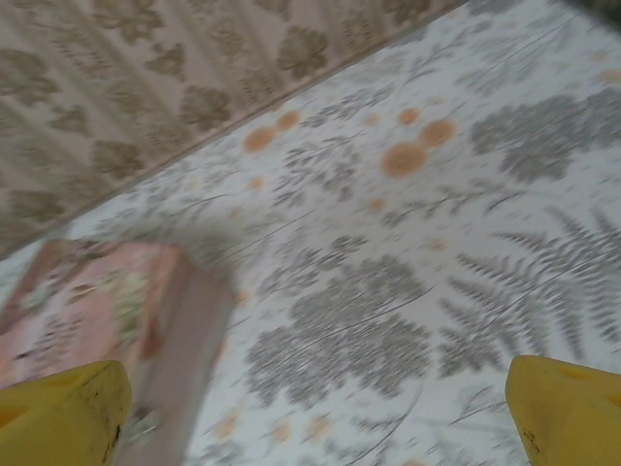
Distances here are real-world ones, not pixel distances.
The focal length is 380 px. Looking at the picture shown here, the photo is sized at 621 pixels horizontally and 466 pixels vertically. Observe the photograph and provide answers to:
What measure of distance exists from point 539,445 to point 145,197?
1.583 ft

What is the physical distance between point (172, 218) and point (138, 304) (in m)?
0.187

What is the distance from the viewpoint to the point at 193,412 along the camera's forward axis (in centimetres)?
29.3

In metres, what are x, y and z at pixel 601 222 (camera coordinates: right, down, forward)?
(0.197, -0.007, 0.257)

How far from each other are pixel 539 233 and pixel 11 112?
54.8cm

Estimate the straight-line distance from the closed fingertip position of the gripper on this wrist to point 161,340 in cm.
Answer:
20.1

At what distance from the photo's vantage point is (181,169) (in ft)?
1.569

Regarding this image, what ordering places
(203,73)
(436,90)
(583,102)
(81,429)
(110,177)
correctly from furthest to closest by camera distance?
(110,177)
(203,73)
(436,90)
(583,102)
(81,429)

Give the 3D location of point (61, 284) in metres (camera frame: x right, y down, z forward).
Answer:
(-0.207, 0.043, 0.309)

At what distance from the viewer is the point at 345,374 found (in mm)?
271

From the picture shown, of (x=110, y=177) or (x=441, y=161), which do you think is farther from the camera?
(x=110, y=177)

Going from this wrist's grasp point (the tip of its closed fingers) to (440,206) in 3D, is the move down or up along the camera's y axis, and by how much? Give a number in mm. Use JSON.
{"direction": "up", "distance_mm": 57}

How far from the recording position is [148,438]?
250 mm

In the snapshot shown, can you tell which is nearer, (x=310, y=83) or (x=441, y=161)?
(x=441, y=161)

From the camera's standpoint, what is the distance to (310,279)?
12.72 inches

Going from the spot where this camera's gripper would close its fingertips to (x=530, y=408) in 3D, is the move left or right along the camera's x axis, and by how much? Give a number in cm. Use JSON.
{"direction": "right", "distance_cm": 4.8}

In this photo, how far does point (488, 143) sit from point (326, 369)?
0.759 ft

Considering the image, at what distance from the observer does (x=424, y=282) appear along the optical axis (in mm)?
283

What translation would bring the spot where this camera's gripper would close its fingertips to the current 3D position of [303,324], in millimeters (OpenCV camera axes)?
(-9, 38, 210)

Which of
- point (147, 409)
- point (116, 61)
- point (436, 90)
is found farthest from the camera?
point (116, 61)

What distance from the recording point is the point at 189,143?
1.646 feet

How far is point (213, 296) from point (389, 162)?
0.198 m

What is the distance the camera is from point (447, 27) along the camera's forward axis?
422mm

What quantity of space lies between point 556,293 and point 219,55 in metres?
0.414

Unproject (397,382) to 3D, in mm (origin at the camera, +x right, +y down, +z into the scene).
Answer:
(57, 101, 255)

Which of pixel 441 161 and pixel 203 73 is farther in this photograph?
pixel 203 73

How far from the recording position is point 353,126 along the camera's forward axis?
1.305 ft
